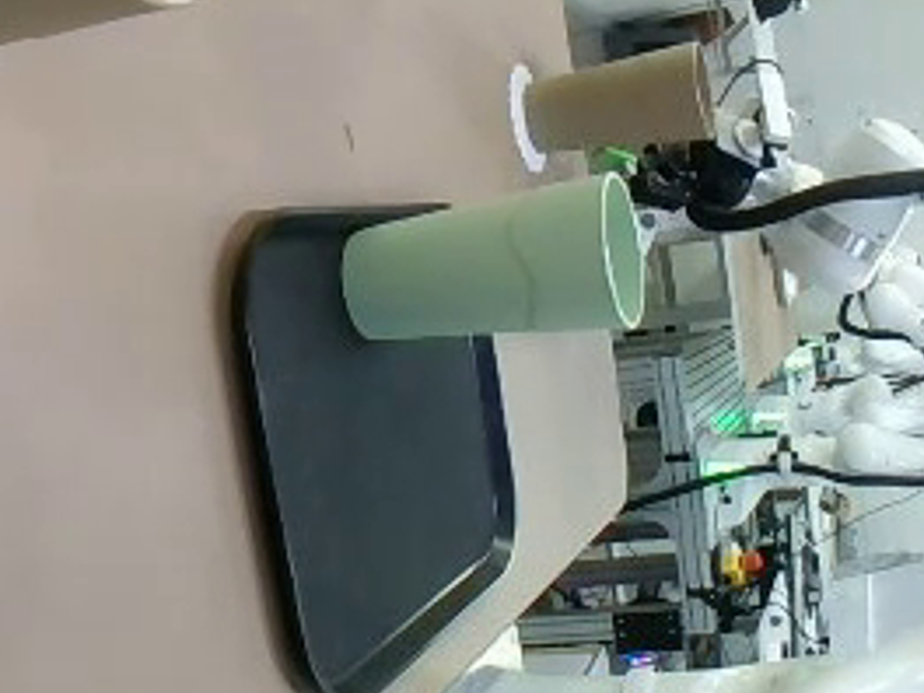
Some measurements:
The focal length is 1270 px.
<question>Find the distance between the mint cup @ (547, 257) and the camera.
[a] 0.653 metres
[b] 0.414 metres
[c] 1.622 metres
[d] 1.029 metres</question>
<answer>[a]</answer>
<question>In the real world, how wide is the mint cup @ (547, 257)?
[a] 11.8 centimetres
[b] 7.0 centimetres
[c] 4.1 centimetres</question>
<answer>[b]</answer>
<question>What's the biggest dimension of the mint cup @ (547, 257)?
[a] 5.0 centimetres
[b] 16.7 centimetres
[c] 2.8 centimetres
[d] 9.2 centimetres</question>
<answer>[b]</answer>
